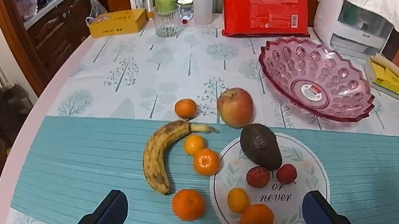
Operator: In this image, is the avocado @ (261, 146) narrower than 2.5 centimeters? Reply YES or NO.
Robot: NO.
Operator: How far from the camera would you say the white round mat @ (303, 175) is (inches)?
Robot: That's 13.0 inches.
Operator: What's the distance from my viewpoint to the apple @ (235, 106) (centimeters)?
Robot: 34.5 centimeters or so.
